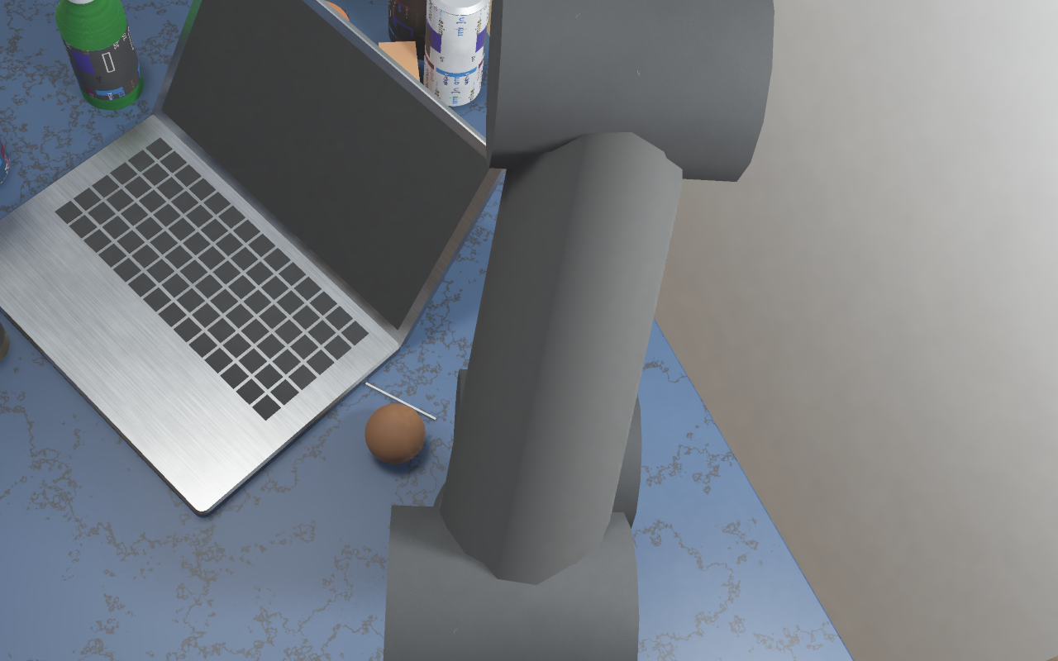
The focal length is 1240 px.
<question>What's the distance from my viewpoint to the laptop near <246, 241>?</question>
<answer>104.8 cm</answer>
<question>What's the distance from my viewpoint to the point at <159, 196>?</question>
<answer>105.9 cm</answer>
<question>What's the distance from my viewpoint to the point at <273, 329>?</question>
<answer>101.6 cm</answer>
